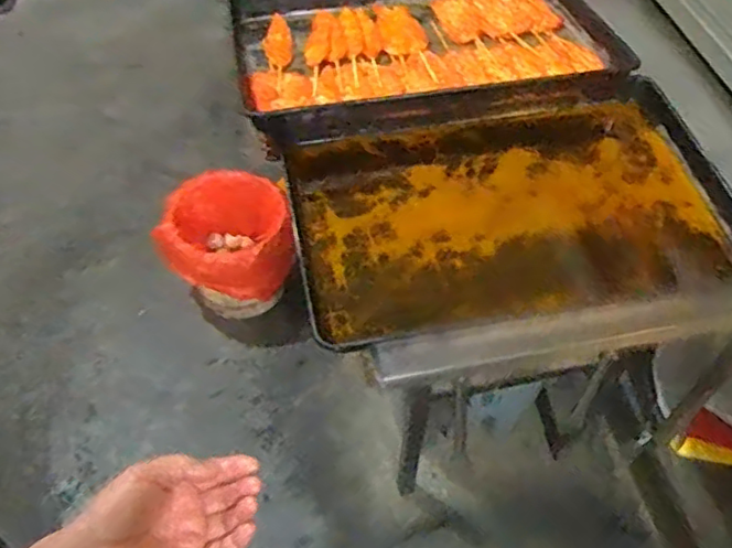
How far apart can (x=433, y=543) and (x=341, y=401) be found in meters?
0.36

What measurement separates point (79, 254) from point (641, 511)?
1.48 m

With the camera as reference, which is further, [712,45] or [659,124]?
[712,45]

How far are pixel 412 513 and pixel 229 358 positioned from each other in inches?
22.03

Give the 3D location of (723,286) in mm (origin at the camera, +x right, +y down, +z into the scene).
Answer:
(470, 16, 898)

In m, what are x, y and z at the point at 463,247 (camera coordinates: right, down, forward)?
(0.132, -0.036, 0.931)

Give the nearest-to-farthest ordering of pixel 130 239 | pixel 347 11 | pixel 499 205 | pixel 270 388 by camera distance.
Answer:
pixel 499 205, pixel 347 11, pixel 270 388, pixel 130 239

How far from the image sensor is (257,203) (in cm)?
166.1

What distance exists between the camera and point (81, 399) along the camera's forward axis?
1.58 meters

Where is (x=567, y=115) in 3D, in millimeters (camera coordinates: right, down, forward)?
(319, -251, 1085)

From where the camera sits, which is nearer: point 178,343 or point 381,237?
point 381,237

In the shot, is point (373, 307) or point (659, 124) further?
point (659, 124)

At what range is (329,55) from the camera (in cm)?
113.6

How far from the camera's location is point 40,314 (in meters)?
1.74

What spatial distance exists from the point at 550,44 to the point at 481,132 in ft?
0.70

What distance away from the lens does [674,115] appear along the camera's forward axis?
3.542 ft

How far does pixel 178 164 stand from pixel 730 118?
1462mm

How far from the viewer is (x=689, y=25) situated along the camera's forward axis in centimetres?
128.0

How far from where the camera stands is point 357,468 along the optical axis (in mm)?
1474

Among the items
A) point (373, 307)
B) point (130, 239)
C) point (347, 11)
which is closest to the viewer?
point (373, 307)

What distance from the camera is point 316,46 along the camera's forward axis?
1.16 meters

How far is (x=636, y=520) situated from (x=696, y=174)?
72.3 cm

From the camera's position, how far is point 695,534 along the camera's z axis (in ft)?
4.28
